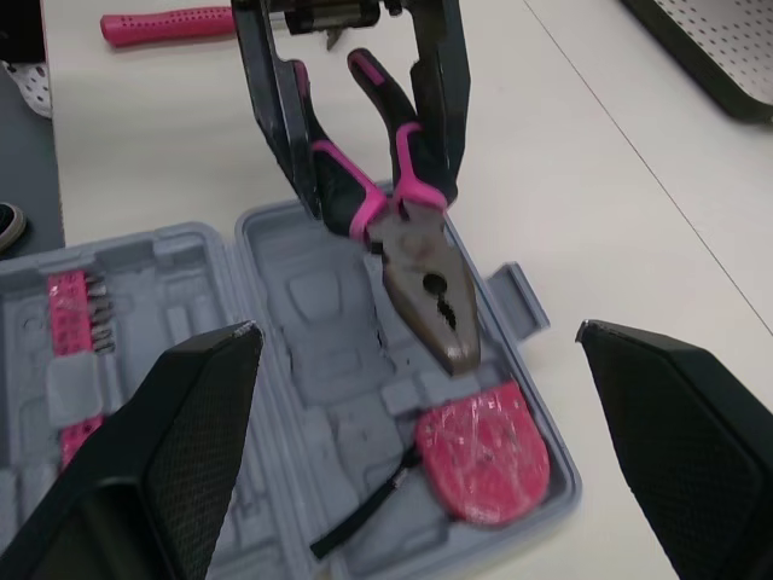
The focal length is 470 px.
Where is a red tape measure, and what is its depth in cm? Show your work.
Pixel: (482, 454)
Edge pixels: (461, 399), (511, 521)
Size in the image = √((511 - 461)² + (521 - 399)²) = 132 px
Physical size ≈ 5.6 cm
Distance from the camera = focal length × physical size / size in the image = 470 × 5.6 / 132 = 19.9 cm
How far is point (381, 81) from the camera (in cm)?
19.3
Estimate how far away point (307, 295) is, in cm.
25.5
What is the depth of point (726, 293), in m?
0.310
